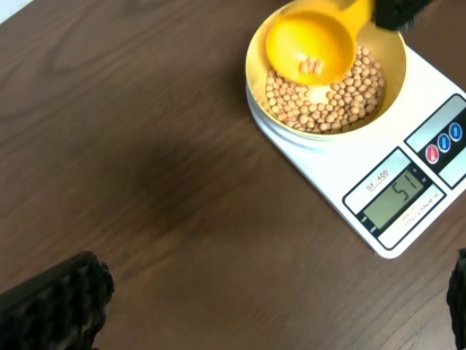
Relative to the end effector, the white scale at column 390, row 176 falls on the right.
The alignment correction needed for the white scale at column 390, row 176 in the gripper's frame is 89 millimetres right and 82 millimetres down.
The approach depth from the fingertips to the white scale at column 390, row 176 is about 189 millimetres.
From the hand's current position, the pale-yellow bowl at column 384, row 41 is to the right.
